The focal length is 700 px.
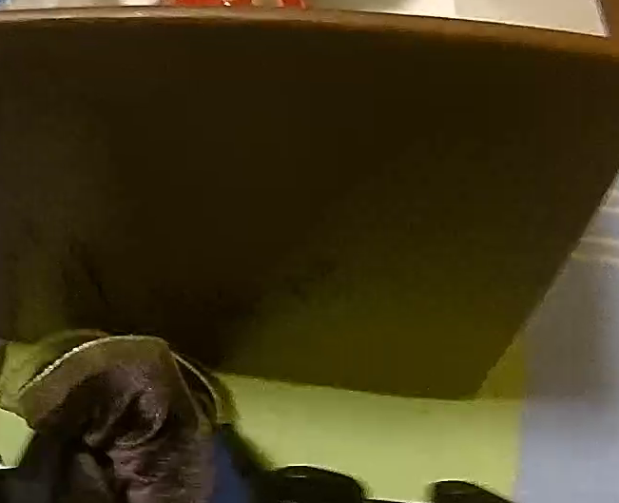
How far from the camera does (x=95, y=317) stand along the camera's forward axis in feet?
0.510

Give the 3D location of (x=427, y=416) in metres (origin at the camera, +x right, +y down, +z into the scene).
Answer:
(0.031, 0.040, 0.174)

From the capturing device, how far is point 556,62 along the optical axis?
76 millimetres

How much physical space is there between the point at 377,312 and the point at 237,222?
38 millimetres

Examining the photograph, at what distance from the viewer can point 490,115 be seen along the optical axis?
0.085 meters

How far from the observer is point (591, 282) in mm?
191

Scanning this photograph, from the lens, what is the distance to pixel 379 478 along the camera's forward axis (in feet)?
0.546

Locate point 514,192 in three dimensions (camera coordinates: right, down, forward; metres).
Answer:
(0.029, -0.008, 0.098)

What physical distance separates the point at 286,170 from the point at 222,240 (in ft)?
0.078

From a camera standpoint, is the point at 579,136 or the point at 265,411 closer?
the point at 579,136

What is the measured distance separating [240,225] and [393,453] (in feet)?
0.272

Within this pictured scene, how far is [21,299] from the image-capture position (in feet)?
0.497

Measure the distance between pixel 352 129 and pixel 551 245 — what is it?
1.59 inches

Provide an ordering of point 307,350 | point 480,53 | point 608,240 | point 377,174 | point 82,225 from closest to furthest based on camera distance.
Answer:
1. point 480,53
2. point 377,174
3. point 82,225
4. point 307,350
5. point 608,240

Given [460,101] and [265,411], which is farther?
[265,411]

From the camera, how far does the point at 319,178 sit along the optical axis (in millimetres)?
100

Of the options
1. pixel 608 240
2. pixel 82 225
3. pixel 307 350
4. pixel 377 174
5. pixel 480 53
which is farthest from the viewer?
pixel 608 240

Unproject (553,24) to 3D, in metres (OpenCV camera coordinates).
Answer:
(0.044, -0.039, 0.115)

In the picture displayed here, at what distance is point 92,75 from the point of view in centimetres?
8.4

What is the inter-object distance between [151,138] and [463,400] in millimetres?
114

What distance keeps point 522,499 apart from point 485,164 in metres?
0.104

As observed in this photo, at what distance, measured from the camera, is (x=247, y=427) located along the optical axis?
17.2cm

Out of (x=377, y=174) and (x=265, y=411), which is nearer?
(x=377, y=174)
